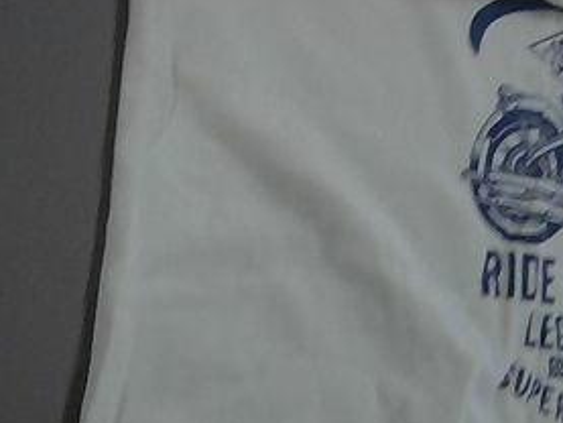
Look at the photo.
* **the surface at (435,391) → the surface at (551,375) length (inches):** 2.0
* **depth to the surface at (470,1) (inches):** 13.1
* **range the surface at (43,23) to the surface at (271,281) (inches):** 3.9
* **the surface at (309,118) camera distance (inches):** 11.6
* **Euclidean the surface at (177,157)–the surface at (470,1) (inches):** 5.0
* **the surface at (43,23) distance from viewpoint (inches):** 10.1
